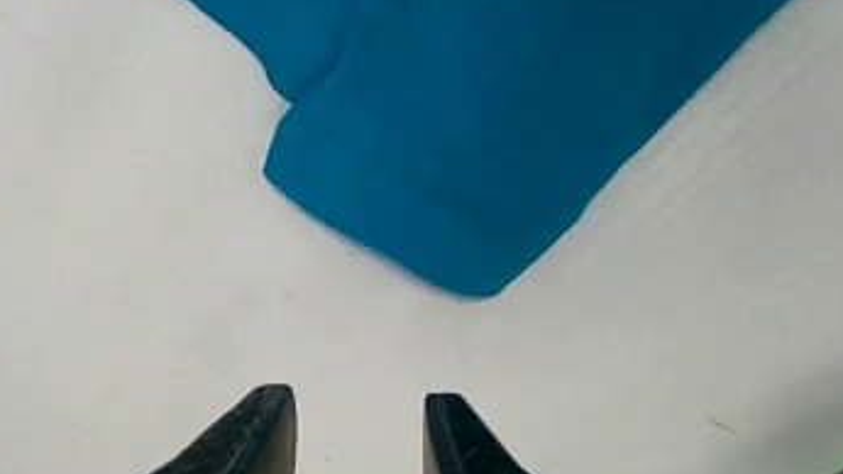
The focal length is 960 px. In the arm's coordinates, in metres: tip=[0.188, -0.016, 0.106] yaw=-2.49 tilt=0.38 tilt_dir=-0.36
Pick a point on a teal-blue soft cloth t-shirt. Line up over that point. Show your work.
Teal-blue soft cloth t-shirt: at (428, 164)
Where the gripper would land: (452, 173)
Error right in the picture ≈ -0.006 m
Error up in the picture ≈ 0.002 m
Picture right, in the arm's axes = (cos(yaw), sin(yaw)) = (cos(-2.49), sin(-2.49)) = (-0.795, -0.606)
Picture up, in the arm's axes = (-sin(yaw), cos(yaw)) = (0.606, -0.795)
Move = error right · picture right + error up · picture up = -0.006 · (-0.795, -0.606) + 0.002 · (0.606, -0.795) = (0.006, 0.002) m
Goal = tip + move = (0.188, -0.016) + (0.006, 0.002) = (0.194, -0.014) m
Length of the move = √(0.006² + 0.002²) = 0.006 m
Lined up before moving (within 0.02 m)? 0.006 < 0.02, so yes
